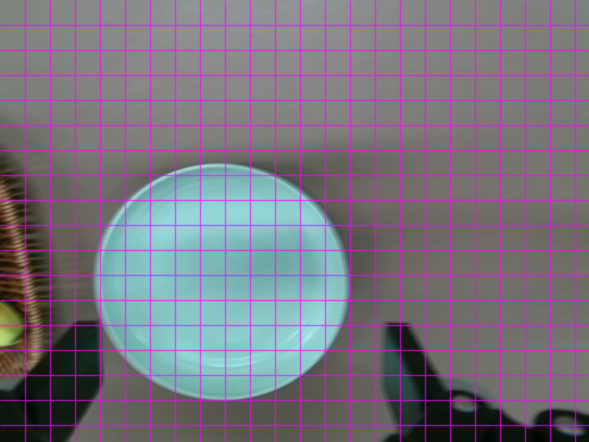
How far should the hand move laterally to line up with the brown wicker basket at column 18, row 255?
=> left by 18.4 cm
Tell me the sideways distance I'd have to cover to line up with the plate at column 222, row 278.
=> left by 3.3 cm
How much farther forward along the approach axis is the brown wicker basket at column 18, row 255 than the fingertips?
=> 19.5 cm
